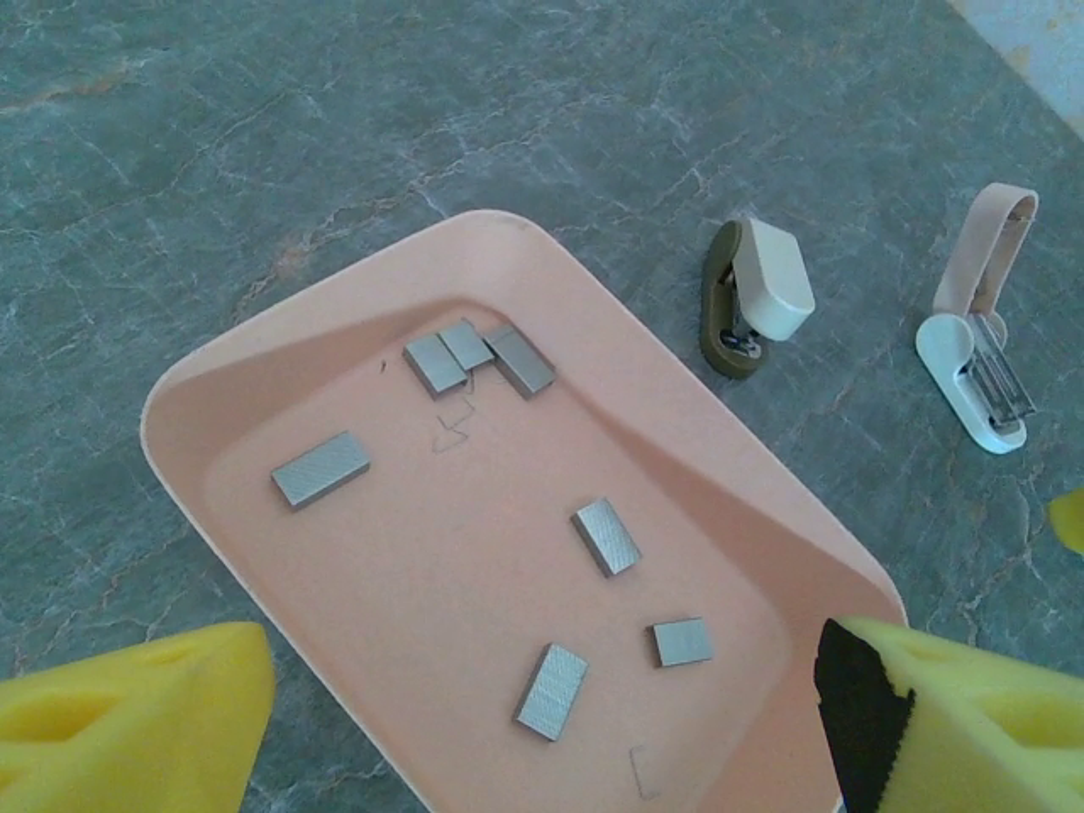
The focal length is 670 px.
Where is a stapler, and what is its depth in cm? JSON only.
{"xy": [757, 295], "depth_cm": 24.0}
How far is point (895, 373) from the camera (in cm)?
29.9
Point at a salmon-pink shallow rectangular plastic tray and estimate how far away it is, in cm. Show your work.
Pixel: (424, 583)
Edge pixels: (353, 715), (719, 403)
Size in the image = √((719 − 353)² + (715 − 403)²) = 481 px
Real size ≈ 13.4 cm
Depth = focal length × real size ÷ size in the image = 670 × 13.4 ÷ 481 = 18.7 cm
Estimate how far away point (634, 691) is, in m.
0.20
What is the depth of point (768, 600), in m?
0.22
